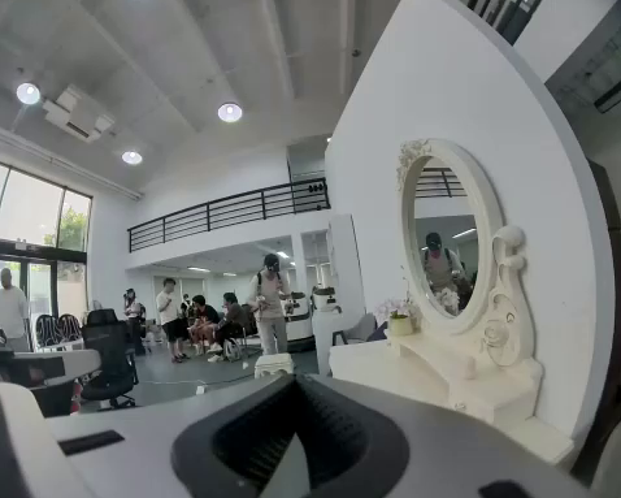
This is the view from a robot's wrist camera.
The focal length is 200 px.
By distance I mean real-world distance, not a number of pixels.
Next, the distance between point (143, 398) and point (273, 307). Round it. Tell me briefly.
Between point (143, 398) and point (273, 307), the distance is 2.1 m.

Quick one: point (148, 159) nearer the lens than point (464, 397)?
No.

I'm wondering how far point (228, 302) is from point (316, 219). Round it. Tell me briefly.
Point (316, 219) and point (228, 302) sit about 2.6 m from each other.

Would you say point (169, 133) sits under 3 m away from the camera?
No.

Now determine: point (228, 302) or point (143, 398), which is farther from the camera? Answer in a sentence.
Seen from the camera, of point (228, 302) and point (143, 398) the further one is point (228, 302).

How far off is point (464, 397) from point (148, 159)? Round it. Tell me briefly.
Going straight from point (148, 159) to point (464, 397) covers 7.3 m.

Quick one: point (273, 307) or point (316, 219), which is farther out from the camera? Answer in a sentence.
In terms of distance to the camera, between point (316, 219) and point (273, 307) the larger belongs to point (316, 219).

